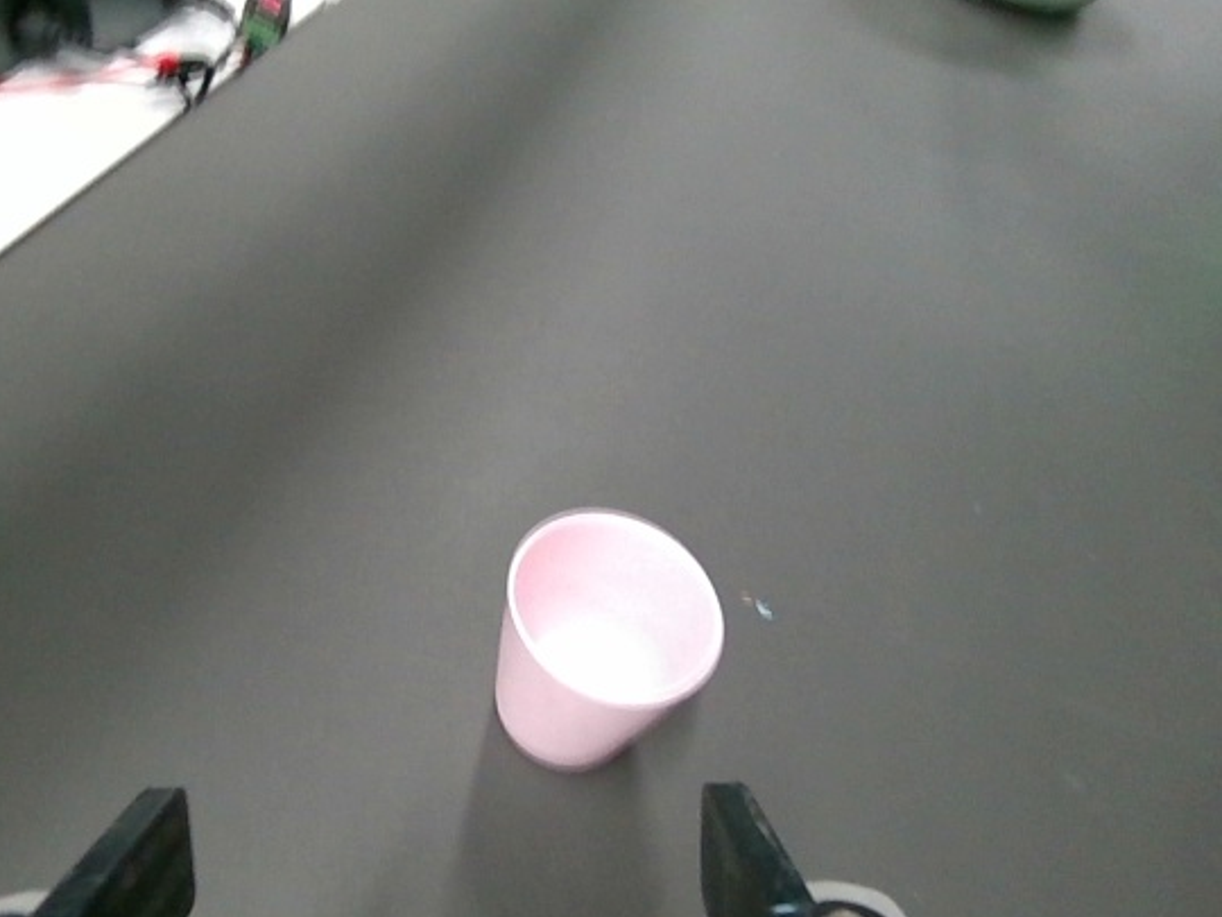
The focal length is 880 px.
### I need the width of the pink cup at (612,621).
7.2 centimeters

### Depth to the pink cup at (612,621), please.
34.8 centimeters

